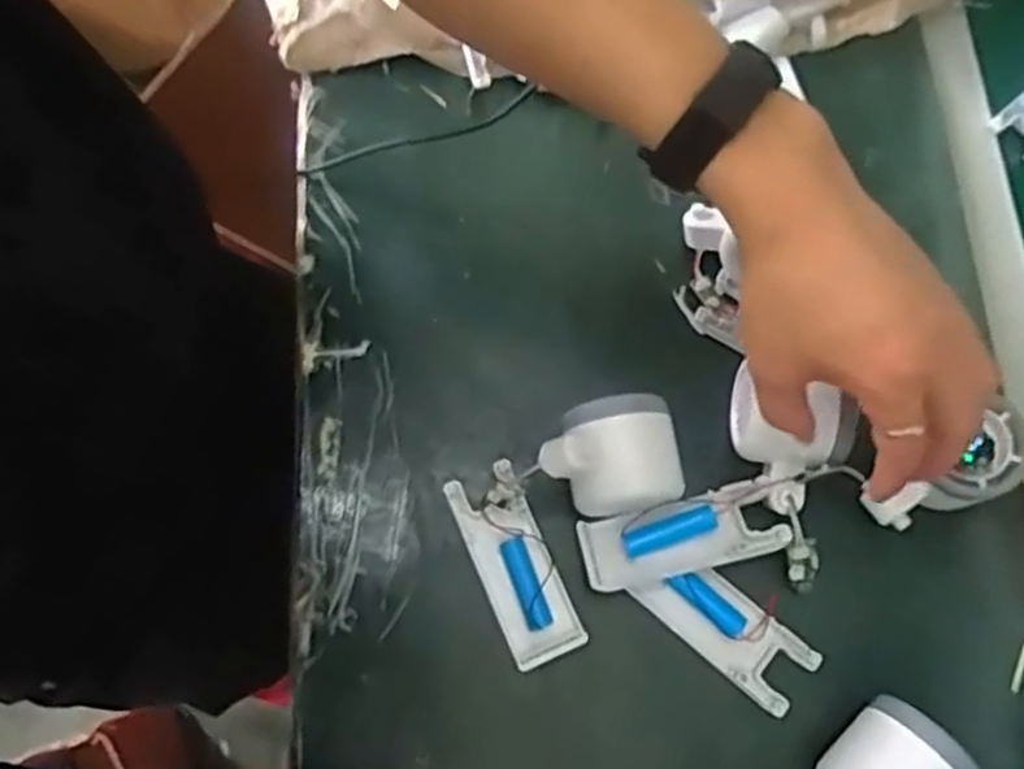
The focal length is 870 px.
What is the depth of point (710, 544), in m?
0.44
